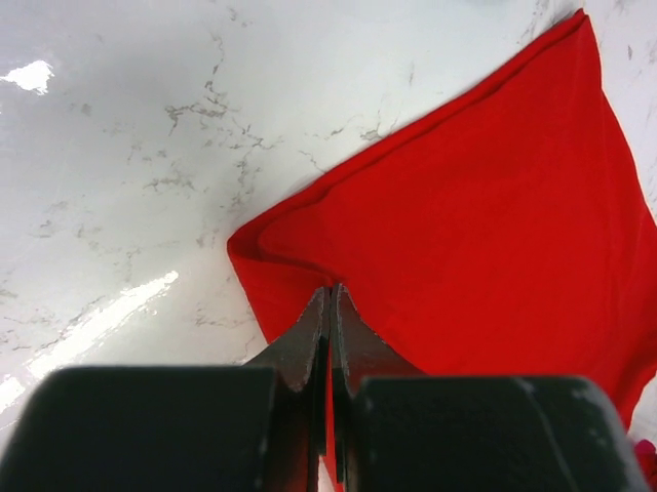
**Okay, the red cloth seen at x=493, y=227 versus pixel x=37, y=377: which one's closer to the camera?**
The closer one is pixel x=37, y=377.

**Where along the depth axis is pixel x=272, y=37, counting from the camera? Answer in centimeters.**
Its depth is about 17.2 cm.

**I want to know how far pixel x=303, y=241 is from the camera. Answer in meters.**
The camera is 0.205 m from pixel x=303, y=241.

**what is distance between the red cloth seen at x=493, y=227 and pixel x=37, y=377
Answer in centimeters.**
Best guess: 26.7 cm.

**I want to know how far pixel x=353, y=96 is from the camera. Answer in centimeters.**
Close to 20.1 cm.

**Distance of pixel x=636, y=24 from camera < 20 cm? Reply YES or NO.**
NO

